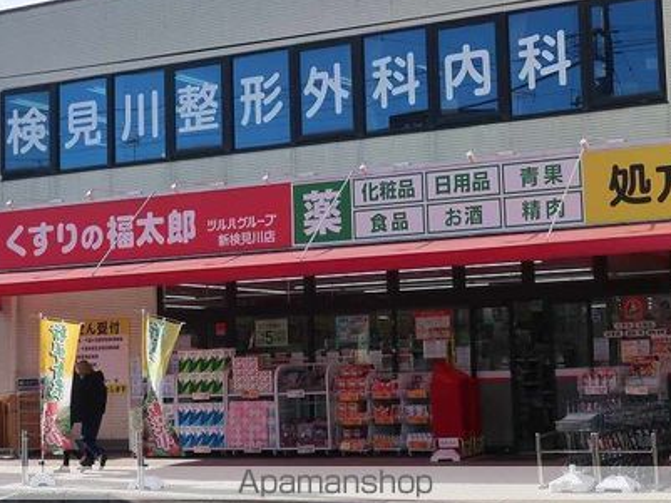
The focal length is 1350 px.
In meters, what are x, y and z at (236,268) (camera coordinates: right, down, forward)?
(-1.39, 0.24, 19.12)

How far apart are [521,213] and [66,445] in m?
7.47

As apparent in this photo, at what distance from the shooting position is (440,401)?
19607 millimetres

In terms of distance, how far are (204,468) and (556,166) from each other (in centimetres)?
684

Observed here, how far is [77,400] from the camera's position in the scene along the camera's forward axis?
20.2m

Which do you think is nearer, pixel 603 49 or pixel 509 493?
pixel 509 493

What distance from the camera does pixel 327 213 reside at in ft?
64.7

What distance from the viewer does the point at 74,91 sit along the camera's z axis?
23.9 meters

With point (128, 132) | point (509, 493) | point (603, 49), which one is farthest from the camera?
point (128, 132)

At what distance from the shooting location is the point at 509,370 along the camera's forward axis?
66.6 feet

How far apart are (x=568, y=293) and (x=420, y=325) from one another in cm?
236

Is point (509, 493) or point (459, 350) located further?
point (459, 350)

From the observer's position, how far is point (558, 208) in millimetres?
18133

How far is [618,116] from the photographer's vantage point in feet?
64.3

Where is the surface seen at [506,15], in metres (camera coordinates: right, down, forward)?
(2.59, -3.58, 20.43)

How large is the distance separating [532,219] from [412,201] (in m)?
1.80

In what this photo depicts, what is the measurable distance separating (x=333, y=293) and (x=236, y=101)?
12.0 ft

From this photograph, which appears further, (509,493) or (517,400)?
(517,400)

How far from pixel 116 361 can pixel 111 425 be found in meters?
1.13

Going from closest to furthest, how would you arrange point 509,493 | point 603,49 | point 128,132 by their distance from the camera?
point 509,493 → point 603,49 → point 128,132

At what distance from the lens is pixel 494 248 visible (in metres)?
17.5

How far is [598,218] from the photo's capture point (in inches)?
707

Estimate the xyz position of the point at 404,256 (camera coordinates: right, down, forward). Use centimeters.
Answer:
(92, 7, 1809)
